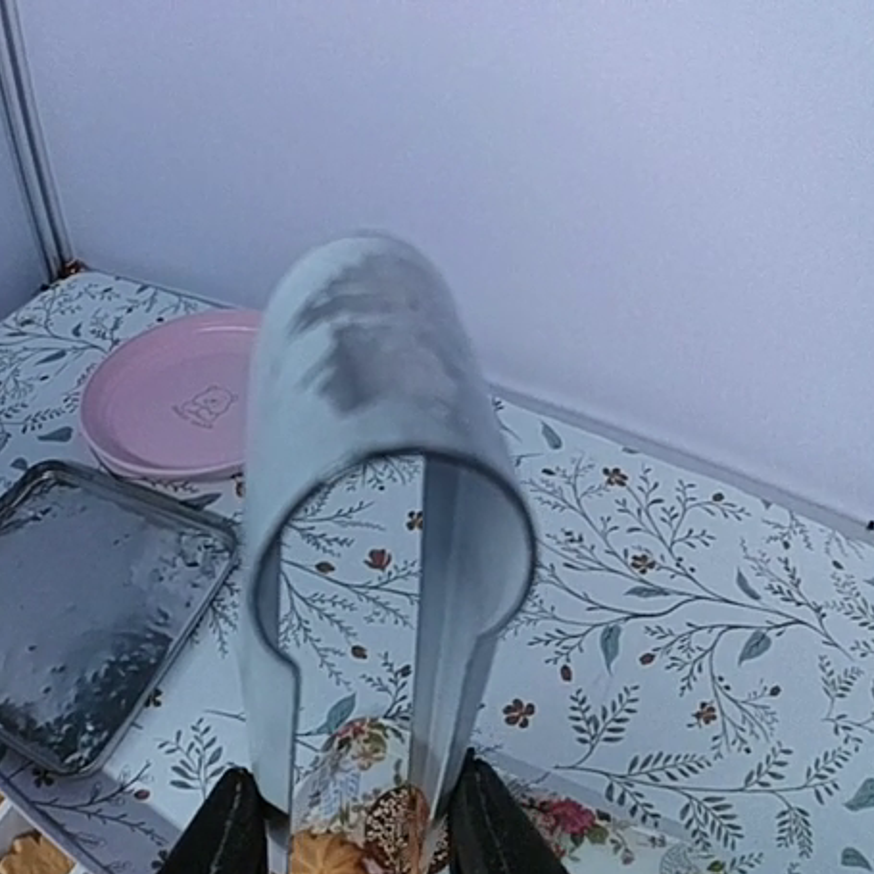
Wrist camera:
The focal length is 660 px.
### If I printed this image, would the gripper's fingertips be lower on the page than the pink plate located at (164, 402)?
yes

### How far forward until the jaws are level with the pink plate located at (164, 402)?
0.410 m

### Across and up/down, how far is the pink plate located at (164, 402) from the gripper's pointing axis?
left by 0.144 m, down by 0.087 m

